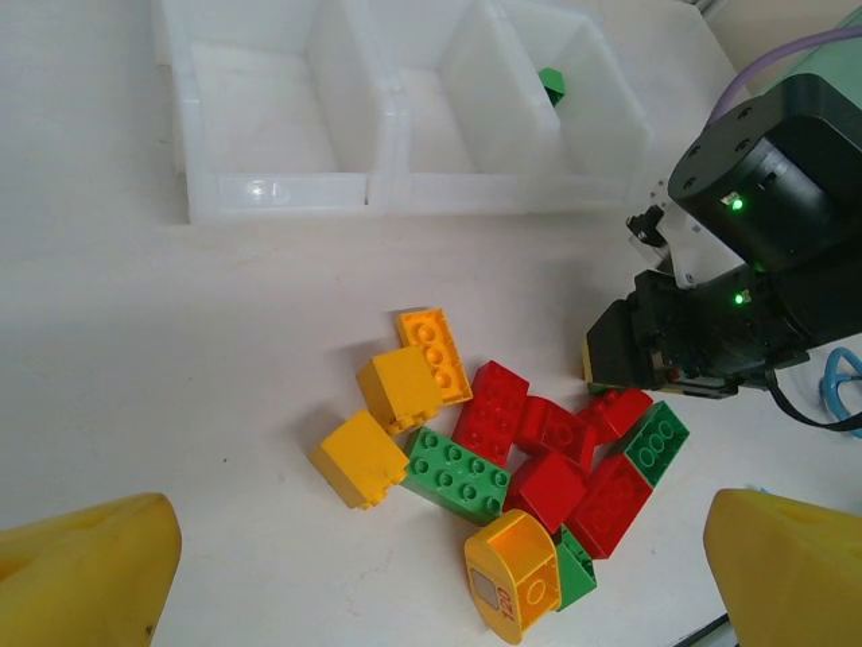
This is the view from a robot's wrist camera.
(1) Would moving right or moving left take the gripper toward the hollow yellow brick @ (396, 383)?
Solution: left
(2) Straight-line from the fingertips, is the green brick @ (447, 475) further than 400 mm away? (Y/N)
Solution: N
